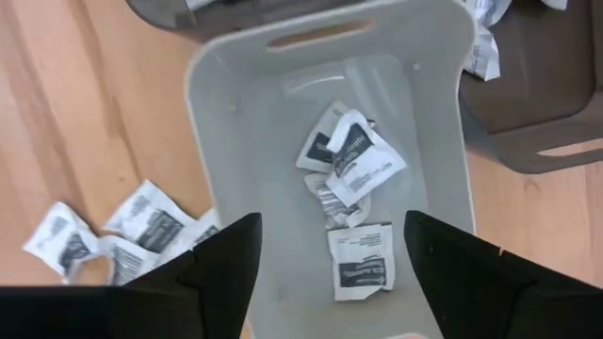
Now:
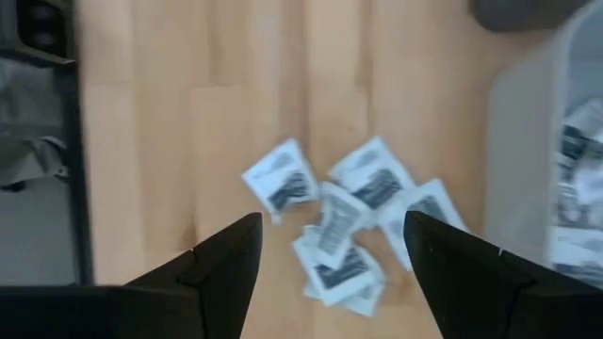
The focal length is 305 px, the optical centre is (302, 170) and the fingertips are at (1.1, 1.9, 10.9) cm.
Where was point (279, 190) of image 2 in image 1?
[64, 254]
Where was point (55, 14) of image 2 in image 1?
out of view
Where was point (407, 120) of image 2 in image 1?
[169, 159]
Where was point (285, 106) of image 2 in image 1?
[47, 170]
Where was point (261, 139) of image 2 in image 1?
[33, 209]
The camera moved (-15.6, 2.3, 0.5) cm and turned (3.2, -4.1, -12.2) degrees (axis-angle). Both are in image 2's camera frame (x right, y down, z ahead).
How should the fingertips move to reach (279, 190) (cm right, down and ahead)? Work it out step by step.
Match in image 1: (64, 254)
Lens distortion: small
With the camera's turn undone = (64, 254) rotated by (-3.2, 4.1, 12.2) degrees = (81, 219)
Parallax in x = 81 - 279 = -198 px
Pixels from centre = 81 - 302 = -221 px
Depth = (focal length * move right - pixels from centre * move ahead) / parallax = (305 * (-15.6) - (-221) * 0.5) / (-198) = (-4758 - (-110.5)) / (-198) = -4647.5 / (-198) = 23.5 cm
Right of the camera = (x - centre x) * depth / focal length = (279 - 302) * 23.5 / 305 = -1.8 cm
Down from the camera = (y - centre y) * depth / focal length = (190 - 170) * 23.5 / 305 = 1.5 cm
Offset = (right, down, depth) - fingertips = (-1.8, 1.5, 23.5) - (1.1, 1.9, 10.9) = (-2.9, -0.4, 12.6) cm
Between the fingers? no
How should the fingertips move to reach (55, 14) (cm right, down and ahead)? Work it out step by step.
Match in image 1: out of view, so can't triangulate
Depth: about 22.2 cm
Right of the camera: about -18.2 cm
Down from the camera: about -11.5 cm
Offset = (right, down, depth) - fingertips = (-18.2, -11.5, 22.2) - (1.1, 1.9, 10.9) = (-19.3, -13.4, 11.3) cm
Between the fingers? no
